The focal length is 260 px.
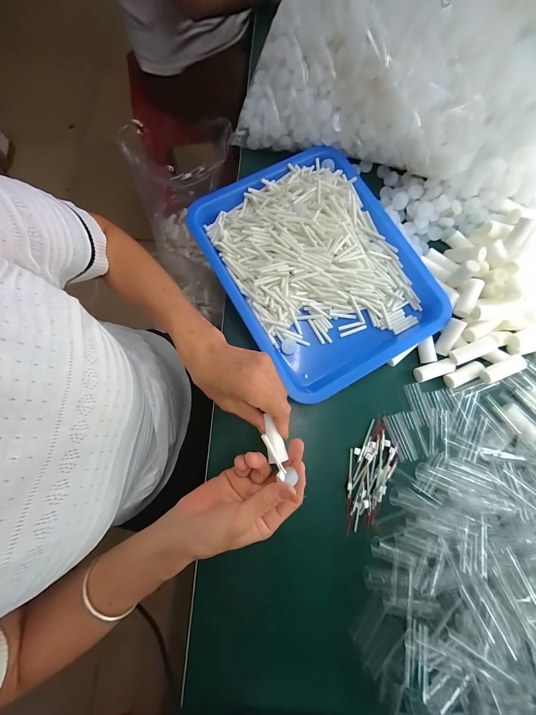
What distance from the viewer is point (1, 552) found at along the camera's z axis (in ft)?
0.599

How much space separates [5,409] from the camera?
0.597 ft

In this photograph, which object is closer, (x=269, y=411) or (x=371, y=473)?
(x=269, y=411)

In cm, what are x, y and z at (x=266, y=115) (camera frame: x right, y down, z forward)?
(-0.3, -36.1, 39.3)

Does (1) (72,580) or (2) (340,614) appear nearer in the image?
(1) (72,580)

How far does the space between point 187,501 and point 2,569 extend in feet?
0.434

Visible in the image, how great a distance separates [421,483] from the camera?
1.050 feet

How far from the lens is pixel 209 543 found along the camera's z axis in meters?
0.233

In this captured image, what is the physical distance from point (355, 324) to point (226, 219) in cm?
24.1

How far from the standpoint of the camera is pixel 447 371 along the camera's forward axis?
1.174ft

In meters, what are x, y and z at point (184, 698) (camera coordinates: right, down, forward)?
(-0.090, 0.368, 0.285)

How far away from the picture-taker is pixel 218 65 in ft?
2.413

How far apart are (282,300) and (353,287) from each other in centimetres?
10.2

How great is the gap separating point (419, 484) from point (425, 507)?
0.026m

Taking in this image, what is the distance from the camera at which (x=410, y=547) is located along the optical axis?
313 mm

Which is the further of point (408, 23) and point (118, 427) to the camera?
point (408, 23)

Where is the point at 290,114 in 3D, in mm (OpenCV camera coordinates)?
(32, -350, 381)

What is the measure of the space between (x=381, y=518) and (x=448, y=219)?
429mm

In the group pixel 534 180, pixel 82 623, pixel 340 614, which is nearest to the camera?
pixel 82 623

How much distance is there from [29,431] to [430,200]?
1.768 ft

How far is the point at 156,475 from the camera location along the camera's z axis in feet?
1.212

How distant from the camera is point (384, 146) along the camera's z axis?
14.86 inches

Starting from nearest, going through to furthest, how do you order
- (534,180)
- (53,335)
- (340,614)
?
(53,335)
(340,614)
(534,180)
